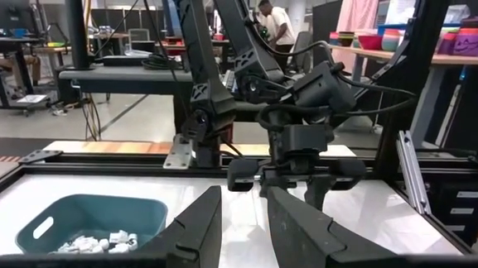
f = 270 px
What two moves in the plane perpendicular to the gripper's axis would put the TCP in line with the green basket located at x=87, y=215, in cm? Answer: Move 19.3 cm left and 15.1 cm down.
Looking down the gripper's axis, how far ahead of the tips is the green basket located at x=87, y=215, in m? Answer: 0.215 m along the approach axis.
